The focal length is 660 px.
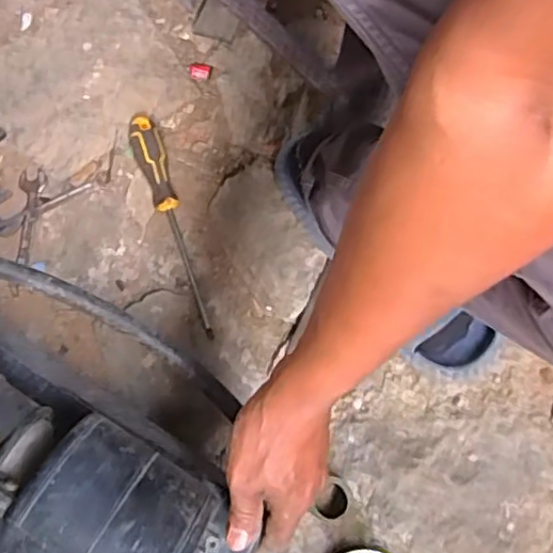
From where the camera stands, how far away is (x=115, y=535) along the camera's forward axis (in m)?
0.389

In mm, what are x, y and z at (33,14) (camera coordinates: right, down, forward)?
(-290, -314, 742)

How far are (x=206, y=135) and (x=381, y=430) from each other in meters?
0.363

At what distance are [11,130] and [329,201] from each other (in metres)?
0.375

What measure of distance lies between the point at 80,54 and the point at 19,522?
0.531m

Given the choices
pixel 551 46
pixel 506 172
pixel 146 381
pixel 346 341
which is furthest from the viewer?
pixel 146 381

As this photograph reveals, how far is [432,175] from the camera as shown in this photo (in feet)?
0.978

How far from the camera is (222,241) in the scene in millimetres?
724

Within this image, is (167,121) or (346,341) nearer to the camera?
(346,341)

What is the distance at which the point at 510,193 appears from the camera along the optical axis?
0.285 meters

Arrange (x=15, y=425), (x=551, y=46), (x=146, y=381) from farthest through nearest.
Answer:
(x=146, y=381) → (x=15, y=425) → (x=551, y=46)

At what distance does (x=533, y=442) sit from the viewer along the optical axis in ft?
2.314

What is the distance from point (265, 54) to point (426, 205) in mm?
494

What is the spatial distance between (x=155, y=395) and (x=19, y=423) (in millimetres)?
246

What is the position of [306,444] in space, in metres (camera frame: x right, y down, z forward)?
(0.017, 0.107, 0.446)

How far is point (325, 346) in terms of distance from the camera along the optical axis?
393mm

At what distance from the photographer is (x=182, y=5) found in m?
0.769

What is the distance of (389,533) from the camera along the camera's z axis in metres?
0.674

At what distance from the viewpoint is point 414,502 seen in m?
0.669

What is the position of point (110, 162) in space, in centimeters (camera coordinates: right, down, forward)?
(-18.8, -12.9, 72.7)

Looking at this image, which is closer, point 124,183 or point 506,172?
point 506,172

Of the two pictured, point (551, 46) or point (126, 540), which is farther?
point (126, 540)

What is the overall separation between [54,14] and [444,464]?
0.649 metres
